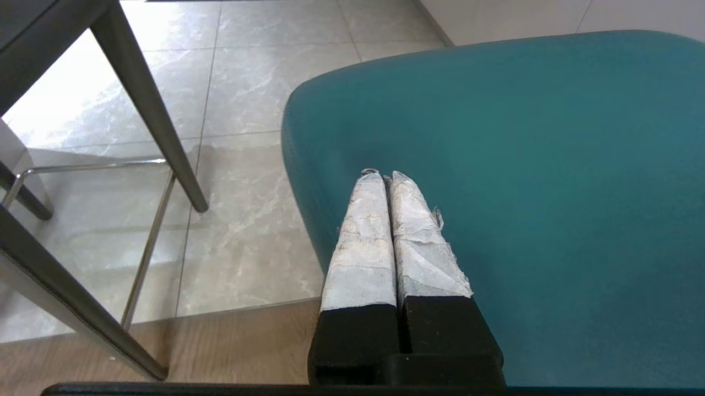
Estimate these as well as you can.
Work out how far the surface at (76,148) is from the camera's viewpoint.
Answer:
Approx. 1065 millimetres.
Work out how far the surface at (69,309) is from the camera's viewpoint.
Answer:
Approx. 431 millimetres.
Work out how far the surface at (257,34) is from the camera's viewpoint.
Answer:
Approx. 1599 millimetres.
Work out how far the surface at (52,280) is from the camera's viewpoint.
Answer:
Approx. 397 millimetres.
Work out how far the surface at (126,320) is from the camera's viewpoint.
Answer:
Approx. 621 millimetres.
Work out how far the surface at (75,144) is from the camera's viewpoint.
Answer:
Approx. 1079 millimetres.
